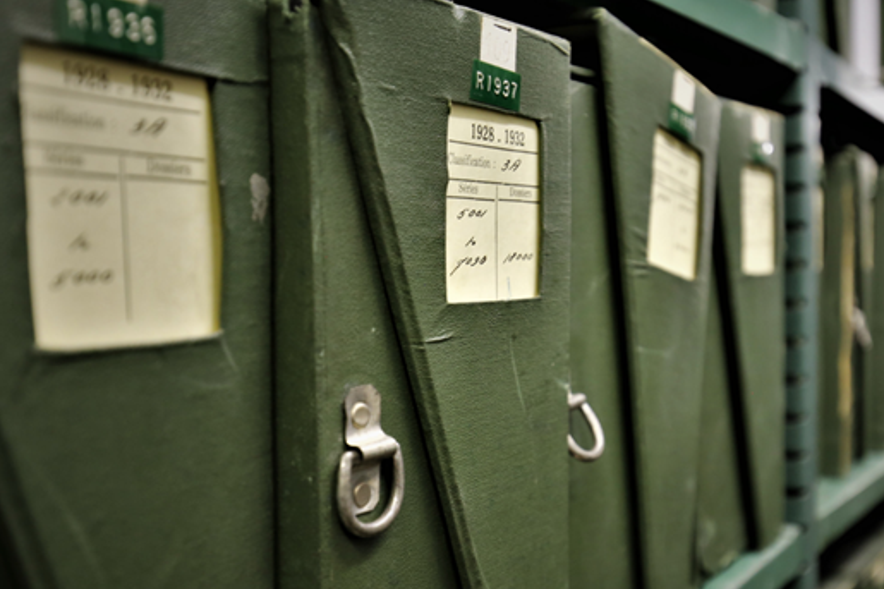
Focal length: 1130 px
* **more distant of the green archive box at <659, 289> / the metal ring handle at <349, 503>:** The green archive box.
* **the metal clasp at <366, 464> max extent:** 6.4 centimetres.
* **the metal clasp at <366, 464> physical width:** 2.8 centimetres.
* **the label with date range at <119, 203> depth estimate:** 41.8 centimetres.
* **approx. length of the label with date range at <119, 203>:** 10.7 centimetres.
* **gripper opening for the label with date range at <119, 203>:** 7.0 centimetres.
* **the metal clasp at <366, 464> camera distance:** 47.9 centimetres.
